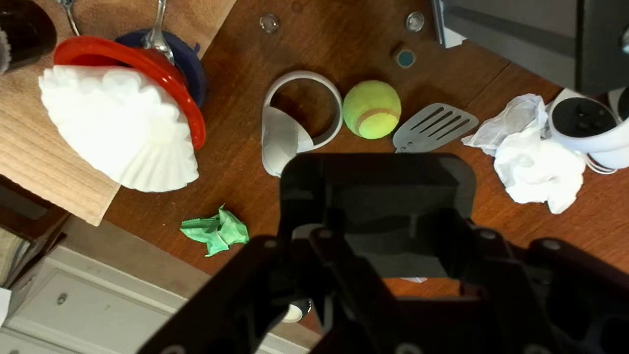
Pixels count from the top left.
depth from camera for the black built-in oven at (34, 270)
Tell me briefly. I don't see any black built-in oven in this image.
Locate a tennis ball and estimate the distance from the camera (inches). (372, 108), 14.3 inches
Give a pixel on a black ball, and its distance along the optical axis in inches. This image doesn't seem to have a black ball in it.
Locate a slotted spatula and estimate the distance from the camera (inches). (435, 129), 16.5 inches
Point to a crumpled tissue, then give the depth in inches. (536, 167), 17.0 inches
